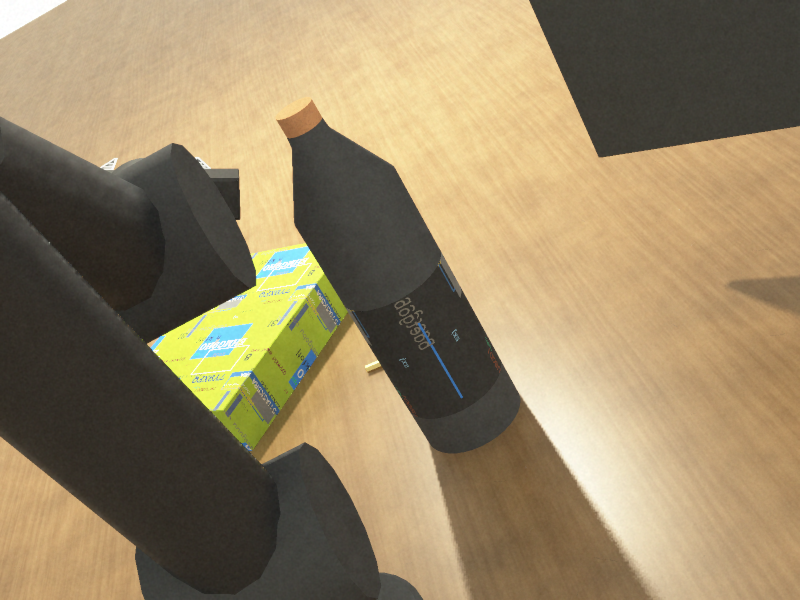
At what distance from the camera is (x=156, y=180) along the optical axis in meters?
0.67

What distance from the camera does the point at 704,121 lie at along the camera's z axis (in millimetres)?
886

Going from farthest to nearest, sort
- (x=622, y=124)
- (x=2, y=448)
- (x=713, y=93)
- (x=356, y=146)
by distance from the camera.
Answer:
(x=2, y=448), (x=622, y=124), (x=713, y=93), (x=356, y=146)

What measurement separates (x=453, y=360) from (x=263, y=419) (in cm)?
28.9

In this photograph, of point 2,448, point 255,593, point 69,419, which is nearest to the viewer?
point 69,419

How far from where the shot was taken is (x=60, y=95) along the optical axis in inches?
122.69

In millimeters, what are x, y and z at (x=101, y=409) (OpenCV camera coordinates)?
(-143, 52, 522)

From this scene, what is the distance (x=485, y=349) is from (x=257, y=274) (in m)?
0.45

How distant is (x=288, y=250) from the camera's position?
1.27 m

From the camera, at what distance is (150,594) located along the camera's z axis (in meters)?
0.65

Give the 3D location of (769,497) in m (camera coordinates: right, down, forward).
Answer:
(0.240, 0.128, 0.709)

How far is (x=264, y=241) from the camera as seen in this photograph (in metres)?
1.48

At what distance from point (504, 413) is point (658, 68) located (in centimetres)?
30.5

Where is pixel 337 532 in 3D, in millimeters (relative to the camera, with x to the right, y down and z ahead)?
(-38, 141, 663)

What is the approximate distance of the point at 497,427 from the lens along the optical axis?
0.89 metres

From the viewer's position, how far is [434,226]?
4.165 feet

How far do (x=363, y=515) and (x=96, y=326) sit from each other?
429mm

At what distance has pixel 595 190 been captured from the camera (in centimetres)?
115.5

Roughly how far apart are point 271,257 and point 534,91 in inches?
17.38

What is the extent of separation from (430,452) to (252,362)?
24.5 cm

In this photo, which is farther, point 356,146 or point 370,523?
point 370,523
